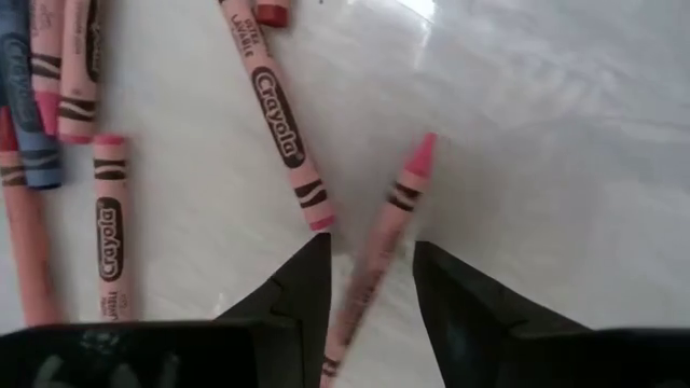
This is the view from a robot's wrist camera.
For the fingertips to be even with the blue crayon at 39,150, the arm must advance one centimetre.
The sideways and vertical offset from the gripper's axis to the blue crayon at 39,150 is eleven centimetres left and three centimetres up.
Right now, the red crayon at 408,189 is three centimetres from the gripper tips.
